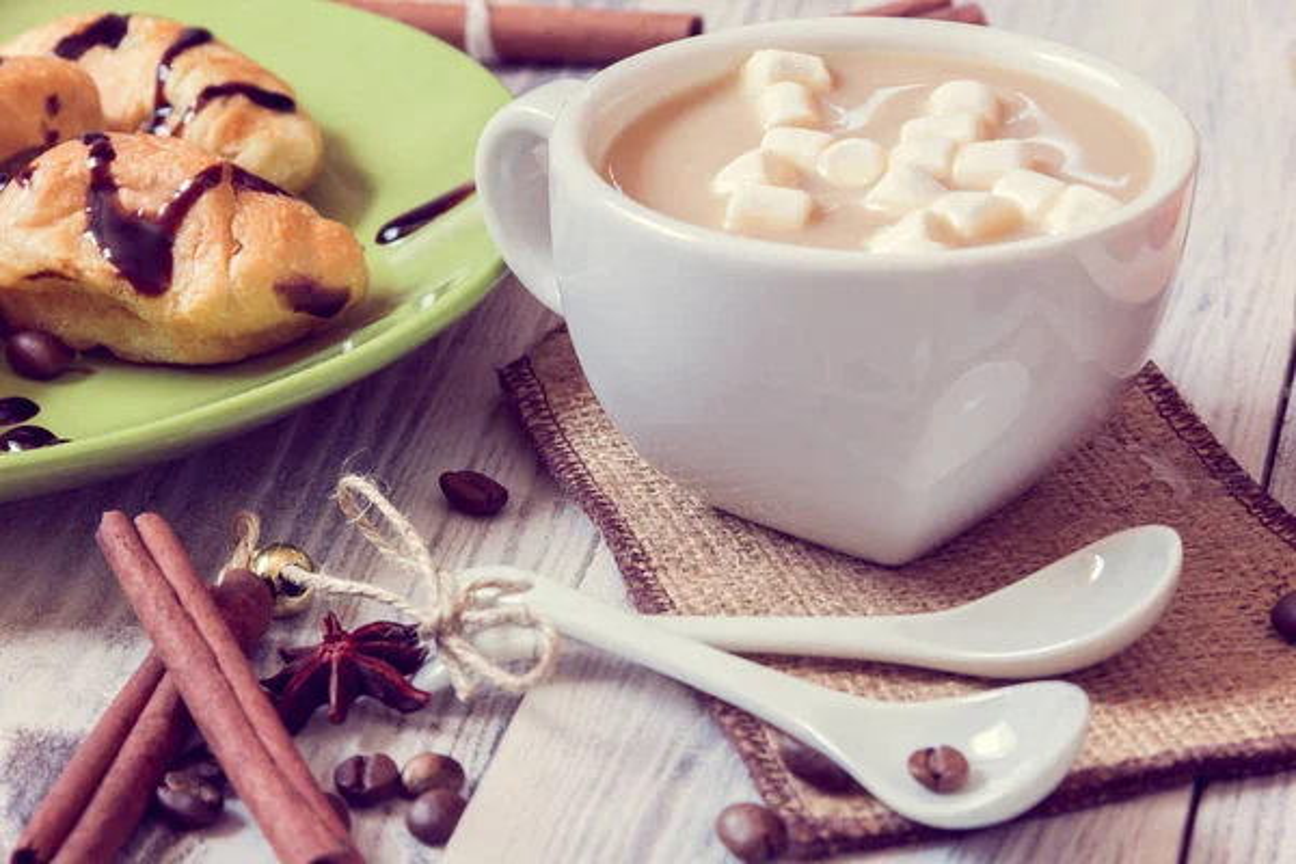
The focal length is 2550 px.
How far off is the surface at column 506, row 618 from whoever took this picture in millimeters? 412mm
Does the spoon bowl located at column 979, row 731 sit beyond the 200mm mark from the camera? yes
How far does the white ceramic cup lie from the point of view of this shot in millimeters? 400mm
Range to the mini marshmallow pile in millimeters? 422mm
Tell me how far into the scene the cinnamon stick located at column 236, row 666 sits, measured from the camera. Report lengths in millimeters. 405mm
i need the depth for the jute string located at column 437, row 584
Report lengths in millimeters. 413mm
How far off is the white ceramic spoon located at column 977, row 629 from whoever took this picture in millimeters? 414mm
